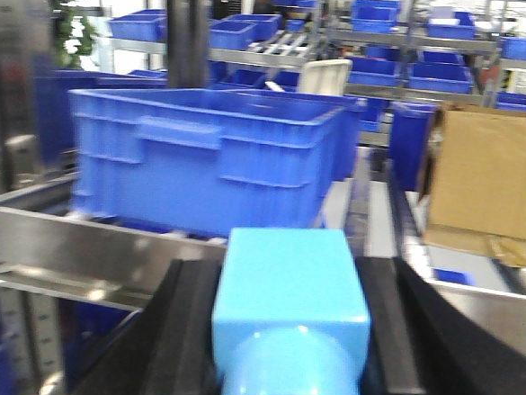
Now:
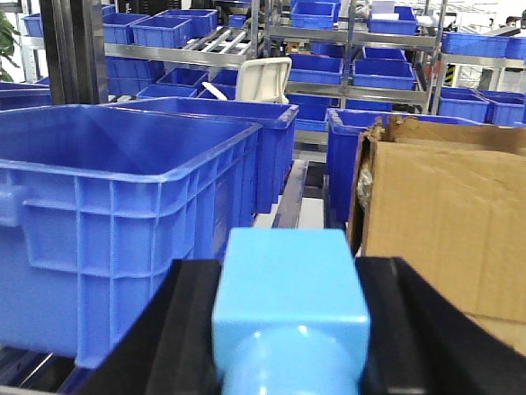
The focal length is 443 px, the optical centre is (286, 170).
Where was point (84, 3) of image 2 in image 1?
[198, 9]
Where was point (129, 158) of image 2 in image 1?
hidden
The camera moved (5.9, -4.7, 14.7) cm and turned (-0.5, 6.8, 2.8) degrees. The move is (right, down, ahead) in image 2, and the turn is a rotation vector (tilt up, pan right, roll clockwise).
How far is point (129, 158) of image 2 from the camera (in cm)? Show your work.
In image 1: hidden, so can't triangulate
Depth by eye: about 74.1 cm
